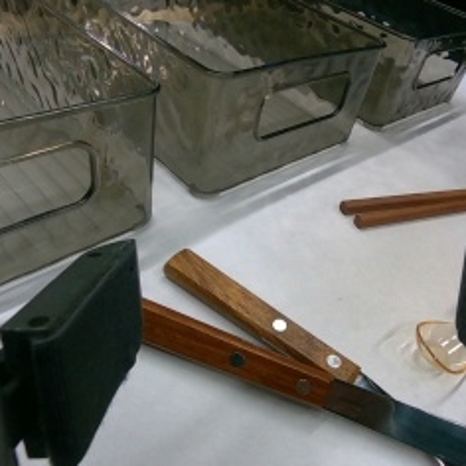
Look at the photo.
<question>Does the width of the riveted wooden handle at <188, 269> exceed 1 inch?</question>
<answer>no</answer>
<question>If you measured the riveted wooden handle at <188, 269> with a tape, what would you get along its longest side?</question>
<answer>3.8 inches</answer>
